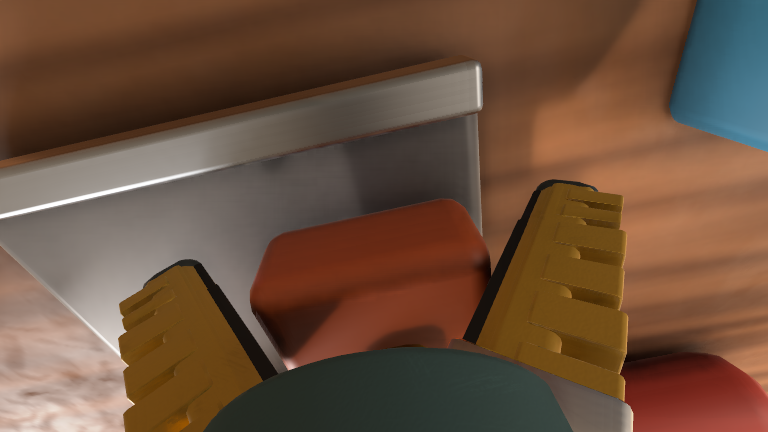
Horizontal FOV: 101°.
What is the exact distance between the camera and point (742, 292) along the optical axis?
22.2 cm

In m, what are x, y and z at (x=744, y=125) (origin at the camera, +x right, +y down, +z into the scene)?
(0.129, -0.032, 0.115)

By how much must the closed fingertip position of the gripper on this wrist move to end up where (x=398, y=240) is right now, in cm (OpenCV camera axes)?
(0.8, -0.7, -2.6)

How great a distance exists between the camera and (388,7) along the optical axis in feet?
0.386

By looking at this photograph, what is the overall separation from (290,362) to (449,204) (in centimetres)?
6.9

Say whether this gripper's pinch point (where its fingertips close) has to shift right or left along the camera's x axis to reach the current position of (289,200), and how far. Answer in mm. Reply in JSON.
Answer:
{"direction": "left", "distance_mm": 33}

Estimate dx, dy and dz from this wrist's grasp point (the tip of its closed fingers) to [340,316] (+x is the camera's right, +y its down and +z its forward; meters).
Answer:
(-0.008, 0.014, -0.029)

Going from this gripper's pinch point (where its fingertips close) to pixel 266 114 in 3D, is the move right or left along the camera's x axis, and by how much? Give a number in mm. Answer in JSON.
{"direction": "left", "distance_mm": 30}

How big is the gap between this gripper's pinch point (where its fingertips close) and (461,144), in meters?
0.053

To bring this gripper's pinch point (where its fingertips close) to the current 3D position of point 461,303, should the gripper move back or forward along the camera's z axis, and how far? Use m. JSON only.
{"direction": "back", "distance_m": 0.028}

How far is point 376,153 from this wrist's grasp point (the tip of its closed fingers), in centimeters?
3.7

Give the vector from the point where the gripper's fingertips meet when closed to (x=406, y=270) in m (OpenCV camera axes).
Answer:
(0.010, 0.000, -0.033)

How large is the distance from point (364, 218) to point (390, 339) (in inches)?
1.49

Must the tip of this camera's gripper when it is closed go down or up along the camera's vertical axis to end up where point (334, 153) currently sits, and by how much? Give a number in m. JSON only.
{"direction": "up", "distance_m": 0.037}

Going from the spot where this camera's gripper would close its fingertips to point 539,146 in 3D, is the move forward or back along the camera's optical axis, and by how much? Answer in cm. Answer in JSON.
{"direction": "forward", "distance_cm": 3.4}

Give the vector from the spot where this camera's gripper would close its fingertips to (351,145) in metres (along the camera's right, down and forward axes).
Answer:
(-0.008, -0.040, 0.001)

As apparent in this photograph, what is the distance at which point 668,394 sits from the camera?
0.700ft

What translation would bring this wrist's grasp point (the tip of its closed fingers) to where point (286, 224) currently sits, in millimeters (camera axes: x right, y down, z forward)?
(-36, -10, 16)

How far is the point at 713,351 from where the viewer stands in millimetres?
259

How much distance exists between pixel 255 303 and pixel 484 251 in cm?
6.3
